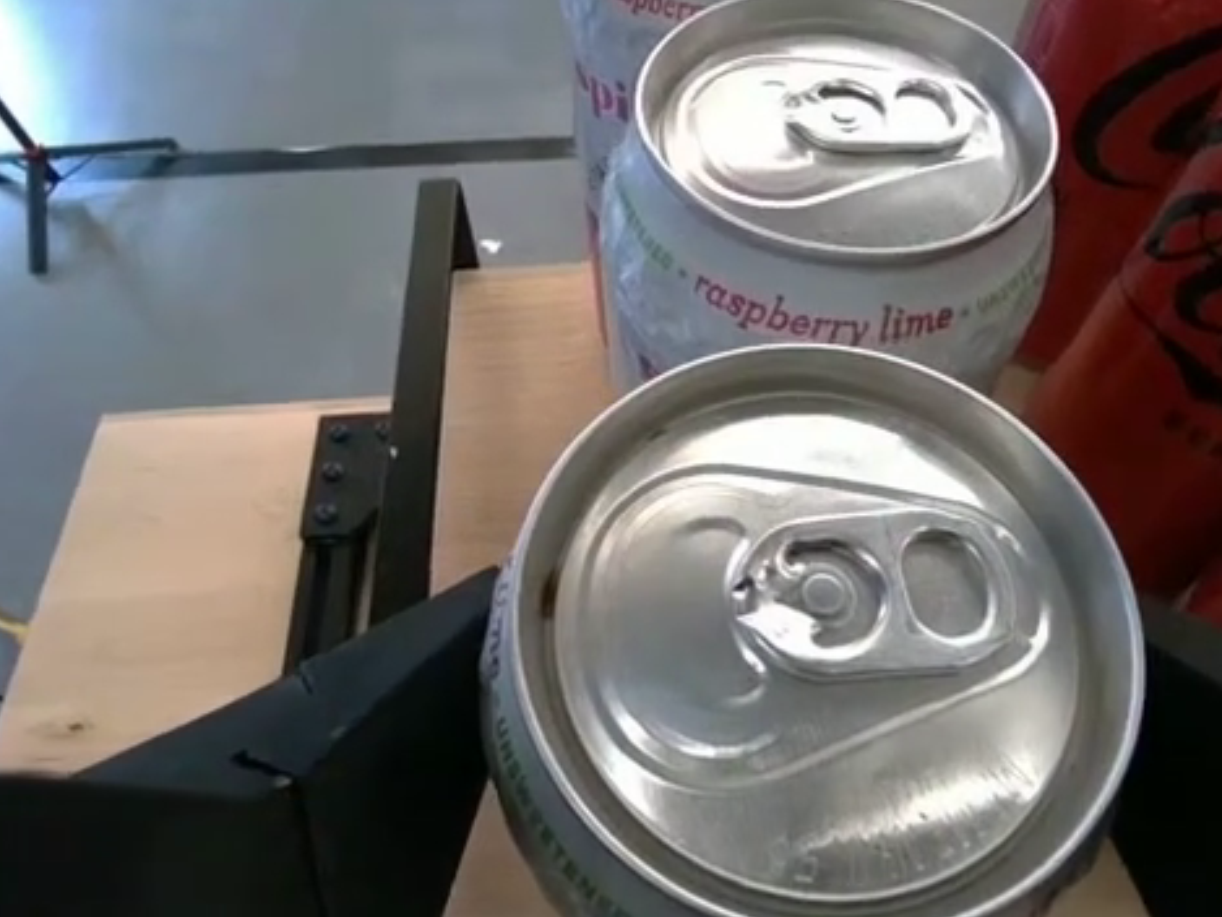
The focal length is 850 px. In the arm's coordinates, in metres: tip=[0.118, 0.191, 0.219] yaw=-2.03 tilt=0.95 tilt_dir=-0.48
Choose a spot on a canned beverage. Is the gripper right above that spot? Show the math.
Canned beverage: at (824, 613)
Spot straight below the gripper: (789, 610)
Error right in the image ≈ -0.001 m
Error up in the image ≈ -0.014 m
Image right, in the arm's axes = (cos(yaw), sin(yaw)) = (cos(-2.03), sin(-2.03)) = (-0.443, -0.896)
Image up, in the arm's axes = (-sin(yaw), cos(yaw)) = (0.896, -0.443)
Move = error right × image right + error up × image up = -0.001 × (-0.443, -0.896) + (-0.014) × (0.896, -0.443) = (-0.012, 0.007) m
Goal = tip + move = (0.118, 0.191) + (-0.012, 0.007) = (0.106, 0.198) m
Distance to move = √((-0.012)² + 0.007²) = 0.014 m
Lined up (within 0.02 m)? 0.014 < 0.02, so yes
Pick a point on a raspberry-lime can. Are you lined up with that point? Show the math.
Raspberry-lime can: at (824, 144)
Spot straight below the gripper: (789, 610)
Error right in the image ≈ 0.003 m
Error up in the image ≈ 0.051 m
Image right, in the arm's axes = (cos(yaw), sin(yaw)) = (cos(-2.03), sin(-2.03)) = (-0.443, -0.896)
Image up, in the arm's axes = (-sin(yaw), cos(yaw)) = (0.896, -0.443)
Move = error right × image right + error up × image up = 0.003 × (-0.443, -0.896) + 0.051 × (0.896, -0.443) = (0.044, -0.025) m
Goal = tip + move = (0.118, 0.191) + (0.044, -0.025) = (0.162, 0.166) m
Distance to move = √(0.044² + (-0.025)²) = 0.051 m
Lined up (within 0.02 m)? 0.051 ≥ 0.02, so no
